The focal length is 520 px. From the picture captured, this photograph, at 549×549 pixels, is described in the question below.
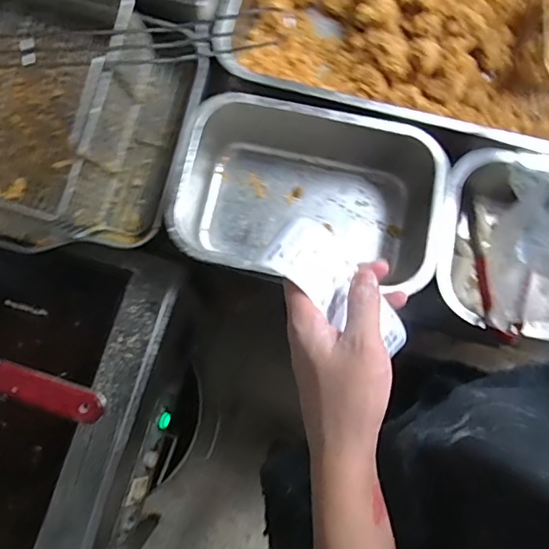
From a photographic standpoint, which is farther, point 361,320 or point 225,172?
point 225,172

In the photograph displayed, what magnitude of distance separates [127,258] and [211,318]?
43.6cm

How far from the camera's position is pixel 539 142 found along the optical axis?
0.625 m

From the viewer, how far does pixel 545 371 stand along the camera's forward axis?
1.570ft

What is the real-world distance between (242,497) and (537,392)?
1.157 metres

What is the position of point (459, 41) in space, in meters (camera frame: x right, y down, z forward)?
(0.251, -0.316, 0.700)

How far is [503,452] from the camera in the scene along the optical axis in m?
0.322

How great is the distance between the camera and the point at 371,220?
705mm

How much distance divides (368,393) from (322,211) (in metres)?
0.420

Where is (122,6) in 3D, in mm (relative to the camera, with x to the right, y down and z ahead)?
(-162, -286, 547)

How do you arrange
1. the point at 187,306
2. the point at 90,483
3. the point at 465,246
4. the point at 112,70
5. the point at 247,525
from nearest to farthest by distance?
the point at 112,70
the point at 90,483
the point at 465,246
the point at 187,306
the point at 247,525

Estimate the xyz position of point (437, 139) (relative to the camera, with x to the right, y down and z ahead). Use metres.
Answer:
(0.199, -0.165, 0.632)

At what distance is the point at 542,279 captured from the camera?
0.611 m

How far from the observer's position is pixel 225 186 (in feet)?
2.333

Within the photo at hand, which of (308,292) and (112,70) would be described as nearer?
(308,292)

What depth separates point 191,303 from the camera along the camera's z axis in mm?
1039

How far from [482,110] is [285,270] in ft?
1.701

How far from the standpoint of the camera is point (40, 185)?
657 mm

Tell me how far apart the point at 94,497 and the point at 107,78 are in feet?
1.573

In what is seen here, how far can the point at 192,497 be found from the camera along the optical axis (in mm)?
1390

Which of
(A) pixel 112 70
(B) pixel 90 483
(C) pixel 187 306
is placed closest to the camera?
(A) pixel 112 70

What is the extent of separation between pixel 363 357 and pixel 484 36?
1.957ft
